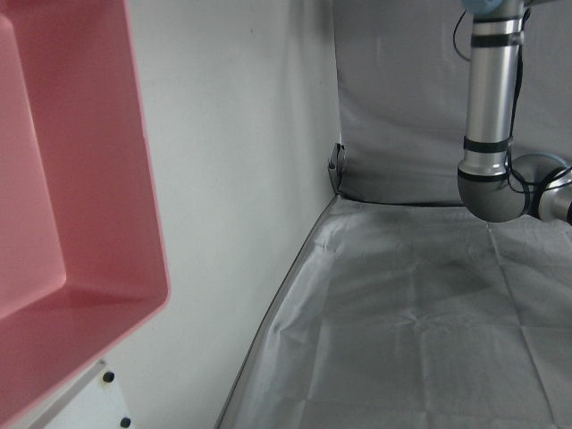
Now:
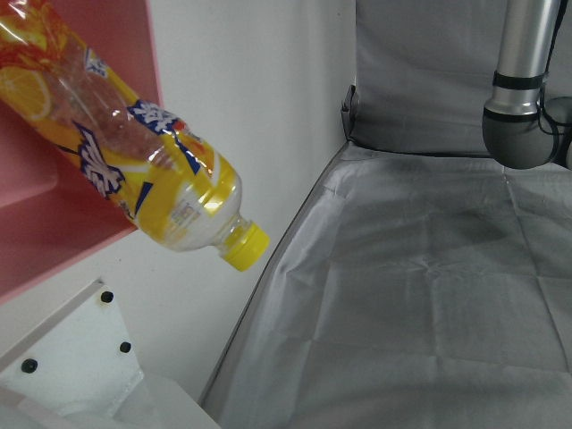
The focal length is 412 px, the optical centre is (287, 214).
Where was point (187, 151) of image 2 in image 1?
moved
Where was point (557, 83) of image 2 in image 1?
[527, 137]
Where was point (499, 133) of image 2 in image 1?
[473, 192]
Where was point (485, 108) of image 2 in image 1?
[459, 169]
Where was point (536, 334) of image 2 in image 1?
[522, 386]
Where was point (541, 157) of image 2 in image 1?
[514, 212]
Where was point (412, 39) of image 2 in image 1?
[391, 100]
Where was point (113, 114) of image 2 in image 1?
moved
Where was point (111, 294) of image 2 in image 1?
[112, 374]
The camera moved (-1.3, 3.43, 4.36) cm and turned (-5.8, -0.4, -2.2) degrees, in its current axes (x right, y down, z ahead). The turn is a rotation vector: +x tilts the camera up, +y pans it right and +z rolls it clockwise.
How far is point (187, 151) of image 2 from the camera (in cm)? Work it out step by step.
In image 1: it moved, so can't triangulate
Depth by eye ≈ 23.4 cm
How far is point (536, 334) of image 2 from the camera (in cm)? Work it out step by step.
In image 1: (522, 386)
Lens distortion: small
Corrected for the turn = (522, 386) rotated by (5.8, 0.4, 2.2) degrees = (511, 348)
Parallax in x = 511 − 536 = -25 px
Pixels from centre = 511 − 287 = 224 px
Depth = (focal length × move right − pixels from centre × move ahead) ÷ parallax = (412 × (-1.3) − 224 × 4.36) ÷ (-25) = (-535.6 − 976.64) ÷ (-25) = -1512.24 ÷ (-25) = 60.5 cm
